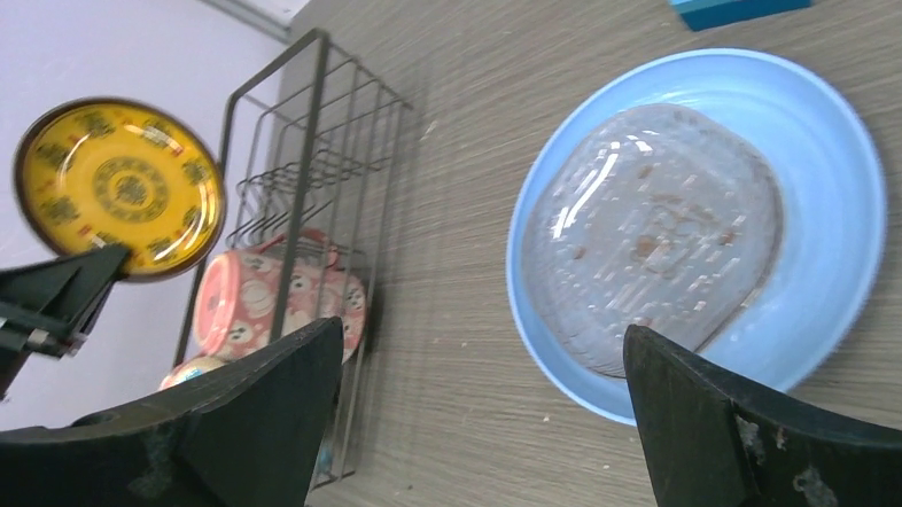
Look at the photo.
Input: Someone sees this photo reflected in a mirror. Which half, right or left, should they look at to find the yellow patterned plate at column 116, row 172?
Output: Right
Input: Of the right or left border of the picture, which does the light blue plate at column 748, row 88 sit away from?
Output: Left
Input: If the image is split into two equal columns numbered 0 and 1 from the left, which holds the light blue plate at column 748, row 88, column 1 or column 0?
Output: Column 1
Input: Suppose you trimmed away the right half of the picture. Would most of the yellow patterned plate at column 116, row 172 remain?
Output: Yes
